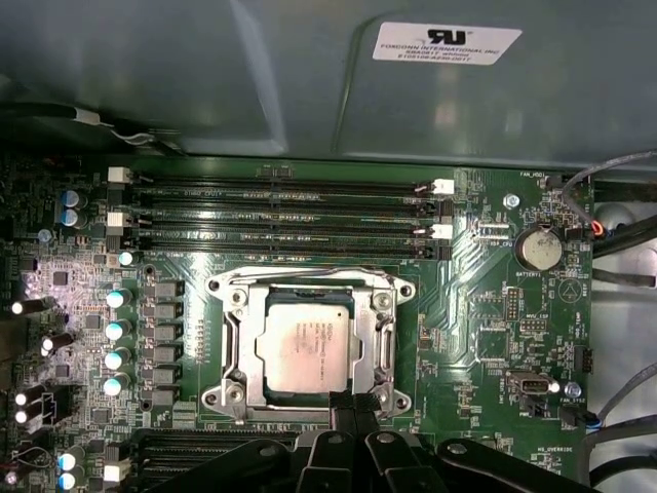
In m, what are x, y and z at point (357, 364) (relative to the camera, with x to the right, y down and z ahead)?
(0.014, 0.053, 0.194)

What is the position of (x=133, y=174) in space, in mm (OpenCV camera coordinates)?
(-88, -35, 183)

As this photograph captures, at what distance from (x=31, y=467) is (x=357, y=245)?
0.625 ft

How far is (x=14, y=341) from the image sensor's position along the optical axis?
189 millimetres

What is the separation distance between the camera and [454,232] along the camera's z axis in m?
0.20

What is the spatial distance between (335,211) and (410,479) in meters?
0.13

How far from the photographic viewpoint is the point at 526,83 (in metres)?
0.11

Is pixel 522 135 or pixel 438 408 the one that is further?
pixel 438 408

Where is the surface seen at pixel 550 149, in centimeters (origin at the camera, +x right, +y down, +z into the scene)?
(9.7, -4.5, 17.6)

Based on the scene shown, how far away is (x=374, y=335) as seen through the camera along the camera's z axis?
0.19 metres

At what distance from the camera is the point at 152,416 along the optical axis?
0.649ft

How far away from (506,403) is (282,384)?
0.372 ft

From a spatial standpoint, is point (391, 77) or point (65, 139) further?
point (65, 139)

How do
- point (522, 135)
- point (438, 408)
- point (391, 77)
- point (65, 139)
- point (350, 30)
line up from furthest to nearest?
point (438, 408), point (65, 139), point (522, 135), point (391, 77), point (350, 30)

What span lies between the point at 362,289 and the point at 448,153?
2.95 inches

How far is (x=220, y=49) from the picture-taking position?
0.338 feet

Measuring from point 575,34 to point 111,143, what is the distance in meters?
0.18

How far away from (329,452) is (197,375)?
118mm

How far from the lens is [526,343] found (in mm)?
205

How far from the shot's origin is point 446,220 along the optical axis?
18.8cm

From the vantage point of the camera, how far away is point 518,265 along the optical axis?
20.4cm

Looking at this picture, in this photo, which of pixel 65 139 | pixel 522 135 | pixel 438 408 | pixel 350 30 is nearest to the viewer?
pixel 350 30

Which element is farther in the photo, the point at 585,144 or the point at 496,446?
the point at 496,446
